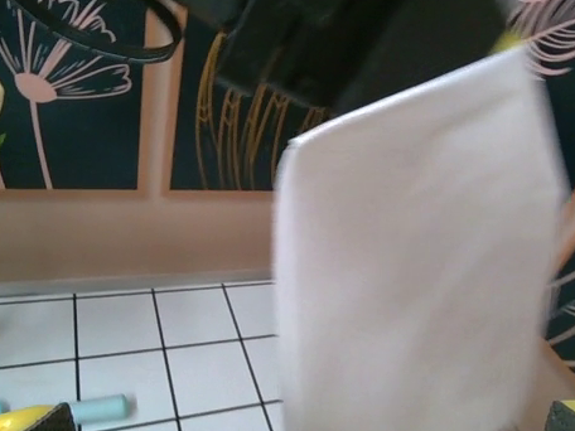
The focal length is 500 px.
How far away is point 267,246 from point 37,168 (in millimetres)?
354

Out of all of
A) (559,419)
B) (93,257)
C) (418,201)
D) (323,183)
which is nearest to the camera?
(559,419)

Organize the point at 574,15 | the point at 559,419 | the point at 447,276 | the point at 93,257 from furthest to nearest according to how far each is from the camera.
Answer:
the point at 93,257
the point at 574,15
the point at 447,276
the point at 559,419

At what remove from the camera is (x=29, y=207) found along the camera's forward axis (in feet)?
2.12

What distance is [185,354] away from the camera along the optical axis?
2.010 feet

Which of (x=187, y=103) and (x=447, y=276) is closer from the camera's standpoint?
(x=447, y=276)

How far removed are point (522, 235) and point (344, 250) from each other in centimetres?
7.5

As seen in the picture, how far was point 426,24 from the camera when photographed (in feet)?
0.46

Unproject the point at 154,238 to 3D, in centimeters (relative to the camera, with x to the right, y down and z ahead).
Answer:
(-19.5, 3.5, 73.6)

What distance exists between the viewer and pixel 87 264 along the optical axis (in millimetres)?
722

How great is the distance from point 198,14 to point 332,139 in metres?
0.06

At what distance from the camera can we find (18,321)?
59.9 cm

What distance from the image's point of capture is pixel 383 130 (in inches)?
4.80

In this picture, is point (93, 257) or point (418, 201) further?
point (93, 257)

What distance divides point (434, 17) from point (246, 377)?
53.9 cm

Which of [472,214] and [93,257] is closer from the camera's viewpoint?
[472,214]

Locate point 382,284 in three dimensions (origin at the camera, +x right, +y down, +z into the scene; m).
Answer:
(0.028, 0.020, 0.144)

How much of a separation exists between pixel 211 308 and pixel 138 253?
0.477 ft

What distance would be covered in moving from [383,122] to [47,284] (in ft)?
2.15

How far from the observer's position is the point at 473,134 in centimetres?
14.1

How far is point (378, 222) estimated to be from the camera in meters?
0.13

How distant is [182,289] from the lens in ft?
2.31

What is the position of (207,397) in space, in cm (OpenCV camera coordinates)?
(-9.4, 21.3, 57.0)
